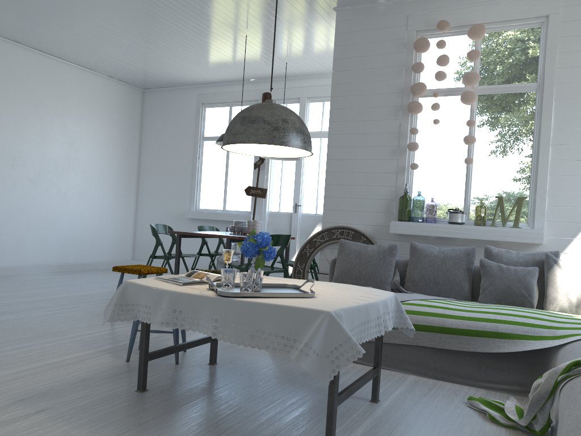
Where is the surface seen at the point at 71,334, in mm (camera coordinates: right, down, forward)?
(-1975, 965, 4543)

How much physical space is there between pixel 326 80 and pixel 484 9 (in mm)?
3650

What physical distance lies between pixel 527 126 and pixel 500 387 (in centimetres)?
269

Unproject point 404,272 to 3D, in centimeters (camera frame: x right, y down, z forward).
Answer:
(114, 45, 500)

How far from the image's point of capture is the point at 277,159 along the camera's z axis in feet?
26.9

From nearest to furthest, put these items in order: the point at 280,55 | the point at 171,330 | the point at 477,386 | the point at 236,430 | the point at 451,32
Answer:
1. the point at 236,430
2. the point at 477,386
3. the point at 171,330
4. the point at 451,32
5. the point at 280,55

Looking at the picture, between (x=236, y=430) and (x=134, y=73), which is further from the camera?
(x=134, y=73)

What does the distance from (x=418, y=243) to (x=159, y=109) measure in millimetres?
6985

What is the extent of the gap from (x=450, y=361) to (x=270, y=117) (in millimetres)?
2309

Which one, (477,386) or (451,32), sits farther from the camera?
(451,32)

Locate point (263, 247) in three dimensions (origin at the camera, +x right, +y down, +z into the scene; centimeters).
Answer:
(-17, 13, 320)

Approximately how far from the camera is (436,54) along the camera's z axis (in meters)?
5.45

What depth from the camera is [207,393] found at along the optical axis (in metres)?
3.25

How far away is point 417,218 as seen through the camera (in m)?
12.0

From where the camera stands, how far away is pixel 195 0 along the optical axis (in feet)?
19.4

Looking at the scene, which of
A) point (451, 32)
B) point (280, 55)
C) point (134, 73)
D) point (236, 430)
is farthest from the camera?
point (134, 73)

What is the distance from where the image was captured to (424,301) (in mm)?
4255

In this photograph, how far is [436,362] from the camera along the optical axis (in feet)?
12.8

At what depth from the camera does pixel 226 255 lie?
351 centimetres

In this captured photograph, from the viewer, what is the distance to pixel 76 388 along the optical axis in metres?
3.18

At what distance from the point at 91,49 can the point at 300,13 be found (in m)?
3.79

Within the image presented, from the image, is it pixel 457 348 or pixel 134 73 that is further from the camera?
pixel 134 73

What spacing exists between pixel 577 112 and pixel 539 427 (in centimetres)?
326
